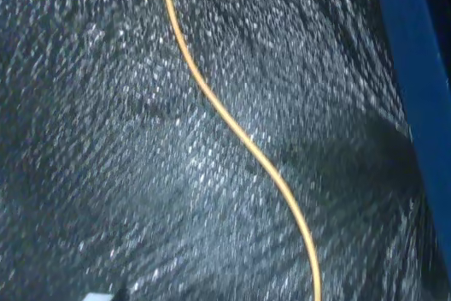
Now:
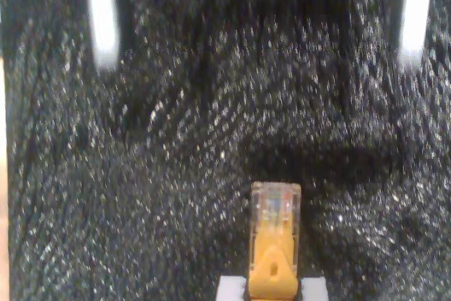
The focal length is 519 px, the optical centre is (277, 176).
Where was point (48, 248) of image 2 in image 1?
out of view
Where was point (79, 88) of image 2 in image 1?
out of view
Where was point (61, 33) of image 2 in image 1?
out of view
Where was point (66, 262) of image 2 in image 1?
out of view
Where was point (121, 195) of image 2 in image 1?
out of view
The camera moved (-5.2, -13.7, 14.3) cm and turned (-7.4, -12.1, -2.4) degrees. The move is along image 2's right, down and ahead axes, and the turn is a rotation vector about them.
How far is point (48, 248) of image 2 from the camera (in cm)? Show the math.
Match in image 1: out of view, so can't triangulate
Depth: about 39.0 cm
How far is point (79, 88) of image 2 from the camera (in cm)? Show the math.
Match in image 1: out of view, so can't triangulate
Depth: about 39.8 cm
